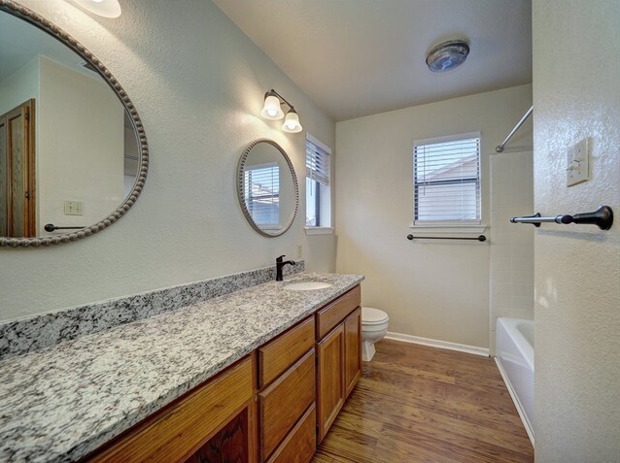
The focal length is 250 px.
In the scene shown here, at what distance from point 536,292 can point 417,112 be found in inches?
84.4

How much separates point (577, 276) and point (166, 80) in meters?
1.70

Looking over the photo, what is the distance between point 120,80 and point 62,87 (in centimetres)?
20

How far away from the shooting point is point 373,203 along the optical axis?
273cm

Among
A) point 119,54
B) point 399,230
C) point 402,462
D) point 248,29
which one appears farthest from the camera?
point 399,230

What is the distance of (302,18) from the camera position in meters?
1.49

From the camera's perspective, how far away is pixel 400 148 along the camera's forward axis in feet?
8.57

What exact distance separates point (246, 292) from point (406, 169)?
2.03m

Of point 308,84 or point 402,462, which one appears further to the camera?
point 308,84

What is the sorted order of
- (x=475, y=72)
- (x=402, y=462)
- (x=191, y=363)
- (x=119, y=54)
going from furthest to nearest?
(x=475, y=72) > (x=402, y=462) > (x=119, y=54) > (x=191, y=363)

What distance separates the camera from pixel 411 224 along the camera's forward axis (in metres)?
2.55

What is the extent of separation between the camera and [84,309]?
866 mm

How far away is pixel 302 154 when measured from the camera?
227 cm

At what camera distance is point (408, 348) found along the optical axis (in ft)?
7.99

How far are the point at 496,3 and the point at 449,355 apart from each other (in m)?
2.57

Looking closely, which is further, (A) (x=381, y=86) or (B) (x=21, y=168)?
(A) (x=381, y=86)

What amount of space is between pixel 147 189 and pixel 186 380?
0.82 m

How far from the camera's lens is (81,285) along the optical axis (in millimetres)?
881

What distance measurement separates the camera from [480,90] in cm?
226

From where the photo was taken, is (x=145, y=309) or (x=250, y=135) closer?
(x=145, y=309)

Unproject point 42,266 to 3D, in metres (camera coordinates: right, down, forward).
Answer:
(-0.85, 0.11, 0.80)

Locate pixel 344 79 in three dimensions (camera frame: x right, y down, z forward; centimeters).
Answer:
(29, -127, 209)

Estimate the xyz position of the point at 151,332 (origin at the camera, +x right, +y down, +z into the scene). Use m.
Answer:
(-0.56, 0.36, 0.89)
